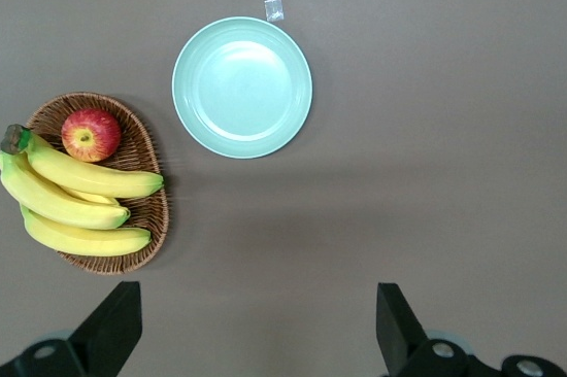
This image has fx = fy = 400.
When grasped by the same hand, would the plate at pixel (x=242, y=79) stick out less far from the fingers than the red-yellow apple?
No
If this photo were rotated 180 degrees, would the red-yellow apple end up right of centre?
Yes
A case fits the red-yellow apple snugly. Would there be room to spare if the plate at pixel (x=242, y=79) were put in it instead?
No
